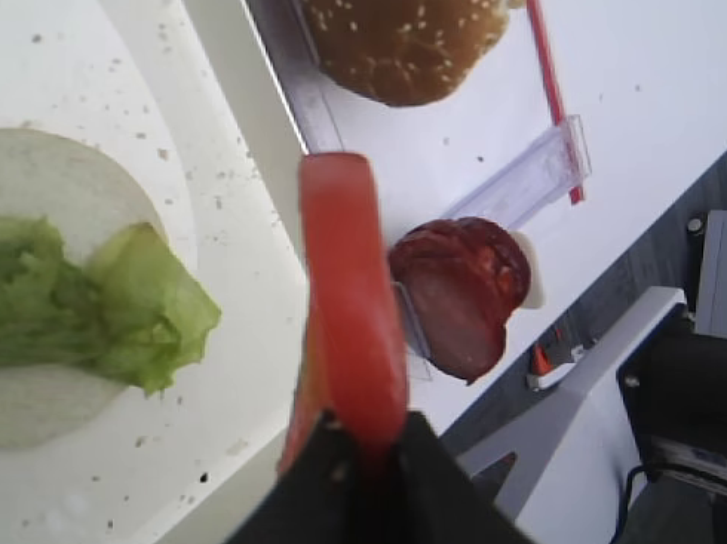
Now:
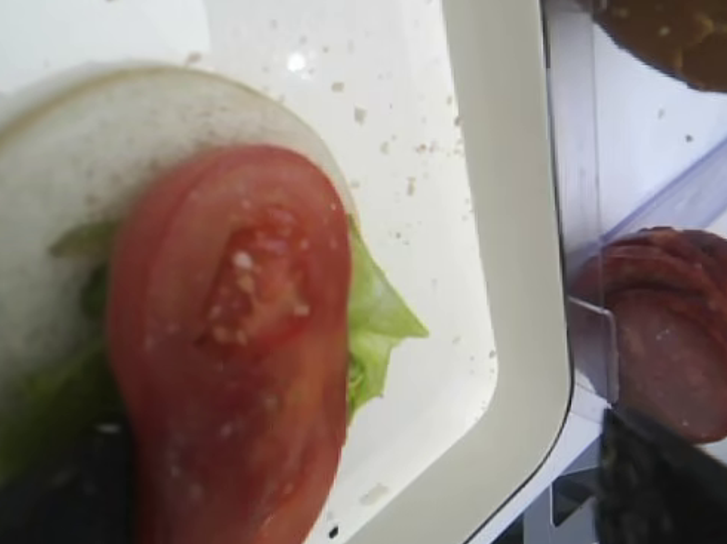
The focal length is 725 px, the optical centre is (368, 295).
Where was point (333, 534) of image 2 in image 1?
[203, 479]
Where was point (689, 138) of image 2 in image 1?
[480, 159]
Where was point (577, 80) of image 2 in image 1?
[316, 113]
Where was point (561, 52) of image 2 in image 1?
[297, 95]
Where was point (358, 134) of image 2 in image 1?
[164, 166]
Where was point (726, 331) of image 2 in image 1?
[471, 277]
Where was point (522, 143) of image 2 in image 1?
[292, 161]
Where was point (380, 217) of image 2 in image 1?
[196, 224]
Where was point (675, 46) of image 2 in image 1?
[364, 79]
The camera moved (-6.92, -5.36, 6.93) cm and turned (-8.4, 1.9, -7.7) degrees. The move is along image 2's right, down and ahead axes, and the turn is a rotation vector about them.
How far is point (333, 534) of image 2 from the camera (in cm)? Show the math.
Same point in image 1: (203, 479)
Lens distortion: small
Corrected for the turn = (203, 479) rotated by (8.4, -1.9, 7.7) degrees = (166, 346)
Disparity in y = 346 - 534 = -188 px
Pixels from centre = 346 - 295 = 51 px
Depth = (focal length × move down - pixels from centre × move ahead) / disparity = (725 × (-5.36) - 51 × 6.93) / (-188) = (-3886 - 353.43) / (-188) = -4239.43 / (-188) = 22.6 cm
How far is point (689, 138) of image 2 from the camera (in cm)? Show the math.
Same point in image 1: (480, 159)
Lens distortion: small
Corrected for the turn = (480, 159) rotated by (8.4, -1.9, 7.7) degrees = (484, 62)
Disparity in x = 484 - 689 = -205 px
Pixels from centre = 484 - 368 = 116 px
Depth = (focal length × move right - pixels from centre × move ahead) / disparity = (725 × (-6.92) - 116 × 6.93) / (-205) = (-5017 - 803.88) / (-205) = -5820.88 / (-205) = 28.4 cm
